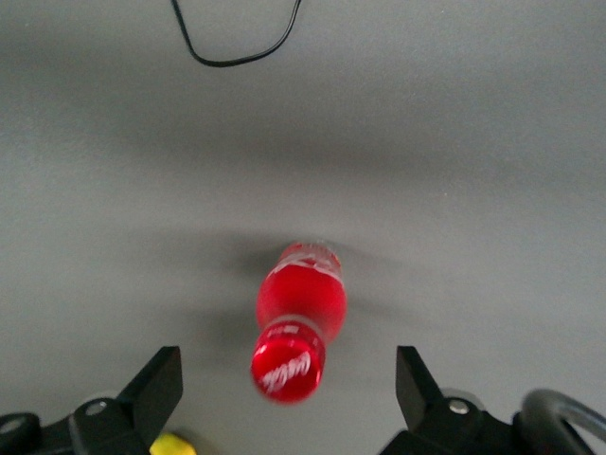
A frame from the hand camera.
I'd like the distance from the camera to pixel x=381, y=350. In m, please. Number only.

0.312

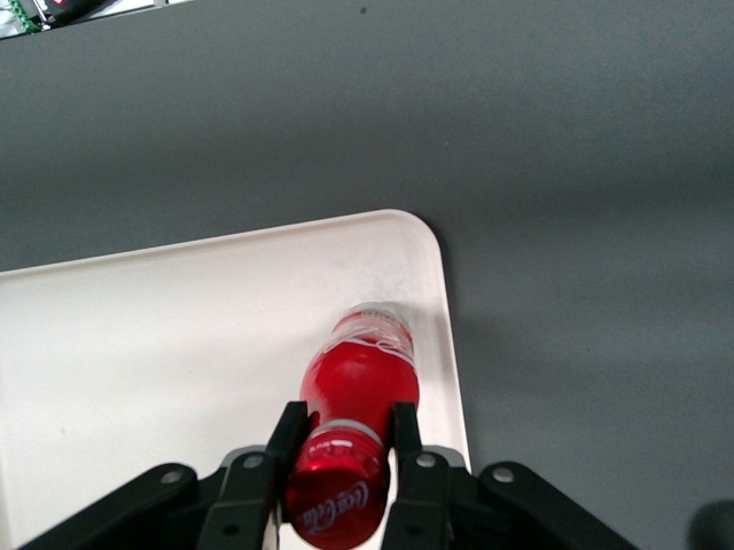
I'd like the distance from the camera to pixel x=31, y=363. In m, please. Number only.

0.335

